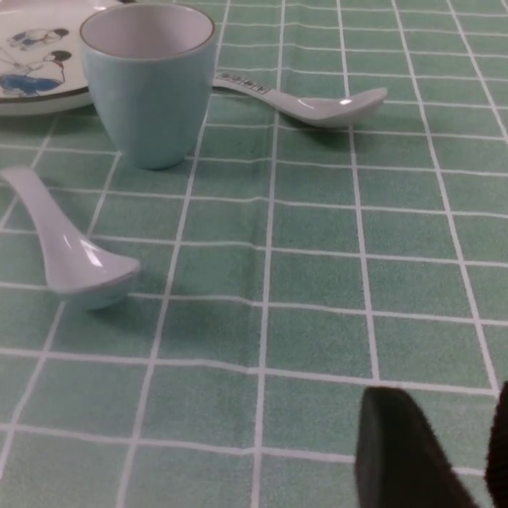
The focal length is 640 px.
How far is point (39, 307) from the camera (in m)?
0.30
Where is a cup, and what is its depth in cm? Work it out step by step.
Position in the image: (148, 41)
Edge pixels: (88, 86), (211, 86)
Apparent span = 211 − 88 = 123 px
Actual span ≈ 6.7 cm
Distance from the camera = focal length × actual span / apparent span = 640 × 6.7 / 123 = 34.9 cm
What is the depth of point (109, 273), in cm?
29.5
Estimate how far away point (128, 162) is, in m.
0.39
